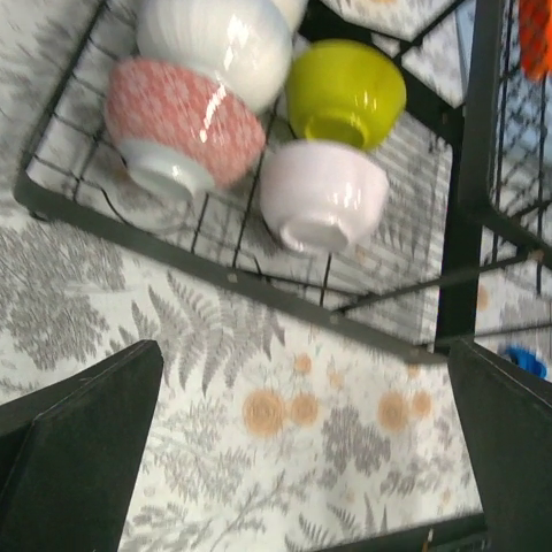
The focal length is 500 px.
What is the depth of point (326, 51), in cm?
41.2
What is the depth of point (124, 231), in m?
0.33
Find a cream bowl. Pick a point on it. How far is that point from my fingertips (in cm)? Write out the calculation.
Where the fingertips would meet: at (307, 343), depth: about 14.9 cm
Cream bowl: at (220, 37), depth: about 33.2 cm
Ahead = object depth - fingertip depth = 33.2 - 14.9 = 18.3 cm
Right of the fingertips: about -6.2 cm
Down from the fingertips: about -18.3 cm
Distance = sqrt(ahead^2 + right^2 + down^2) = sqrt(18.3^2 + (-6.2)^2 + (-18.3)^2) = 26.6 cm
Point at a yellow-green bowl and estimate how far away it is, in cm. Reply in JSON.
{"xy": [344, 85], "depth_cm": 40.8}
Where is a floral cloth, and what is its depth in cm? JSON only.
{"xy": [307, 457], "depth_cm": 43.1}
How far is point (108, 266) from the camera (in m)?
0.37
